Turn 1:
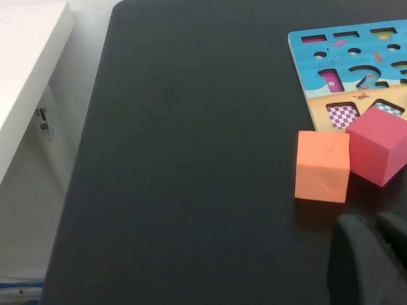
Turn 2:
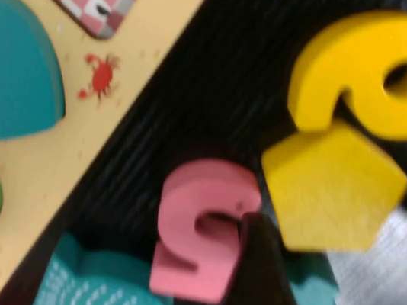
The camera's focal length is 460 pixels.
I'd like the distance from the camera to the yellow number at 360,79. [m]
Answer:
0.105 m.
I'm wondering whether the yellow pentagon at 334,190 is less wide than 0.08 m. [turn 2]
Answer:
Yes.
